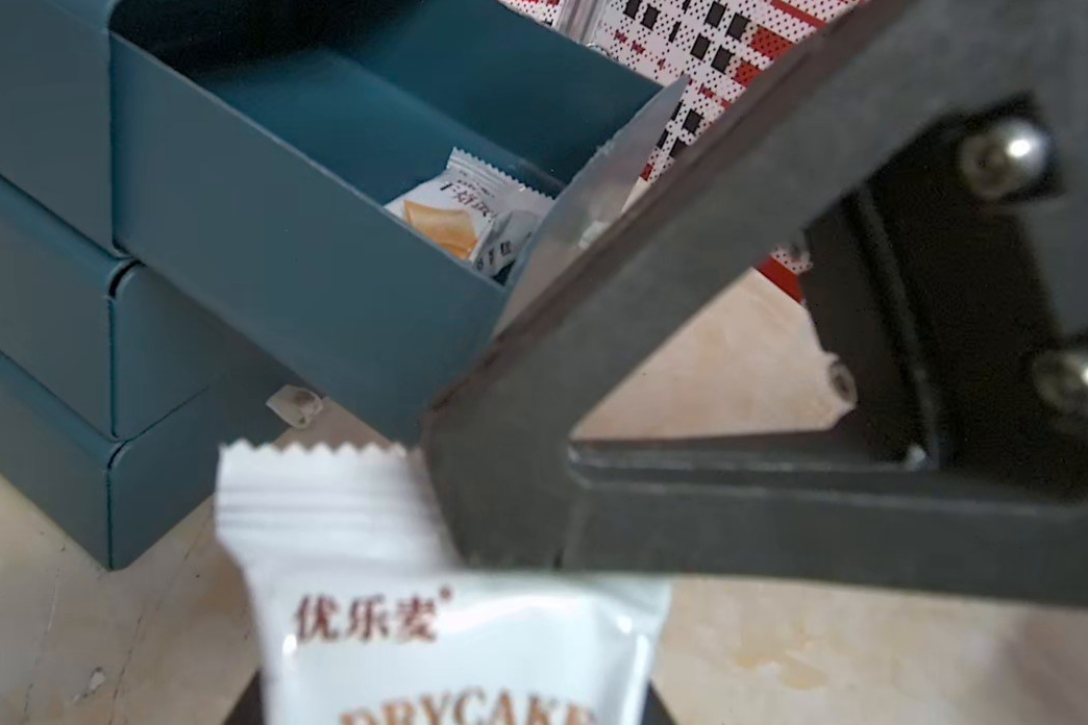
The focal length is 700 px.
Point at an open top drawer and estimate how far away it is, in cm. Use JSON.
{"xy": [276, 246], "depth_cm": 17.1}
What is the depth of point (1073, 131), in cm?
6.1
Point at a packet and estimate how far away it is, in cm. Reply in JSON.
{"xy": [450, 656], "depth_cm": 7.1}
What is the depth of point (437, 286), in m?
0.152
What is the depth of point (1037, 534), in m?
0.067
